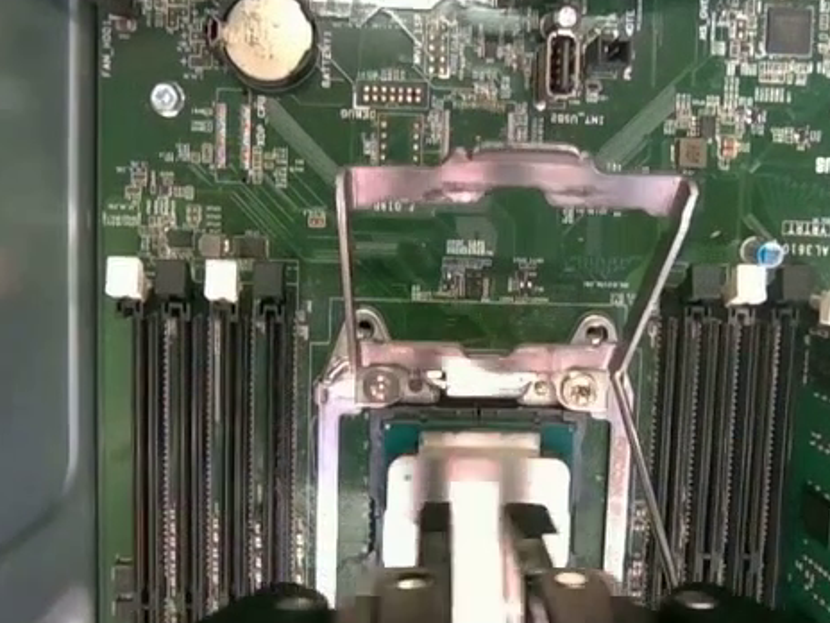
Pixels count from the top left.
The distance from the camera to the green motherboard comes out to 163 millimetres.
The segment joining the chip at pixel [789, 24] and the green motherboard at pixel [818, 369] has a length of 83 millimetres.
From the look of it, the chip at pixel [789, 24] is 171 millimetres from the camera.
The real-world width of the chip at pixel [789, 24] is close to 12 millimetres.
